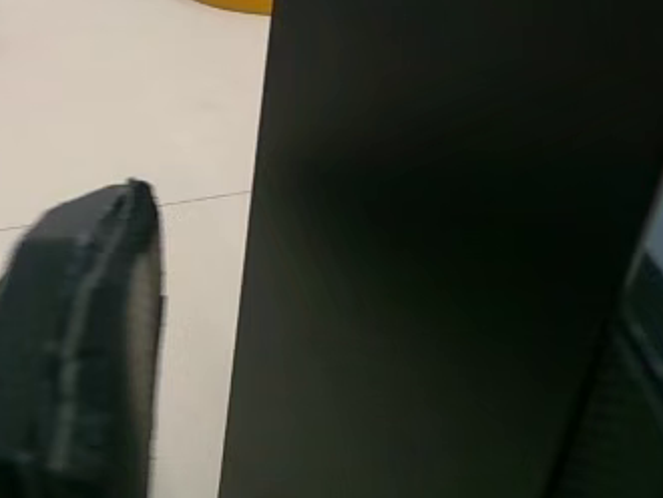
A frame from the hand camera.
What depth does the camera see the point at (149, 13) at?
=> 408 mm
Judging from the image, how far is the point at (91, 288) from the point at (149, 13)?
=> 374 mm
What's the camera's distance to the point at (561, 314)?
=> 70 mm
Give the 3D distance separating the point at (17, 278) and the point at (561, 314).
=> 48 mm
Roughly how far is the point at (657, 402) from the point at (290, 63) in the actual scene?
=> 48 mm
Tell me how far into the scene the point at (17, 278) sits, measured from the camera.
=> 68 mm
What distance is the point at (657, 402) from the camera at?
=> 65 mm
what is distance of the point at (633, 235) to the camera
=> 66 mm
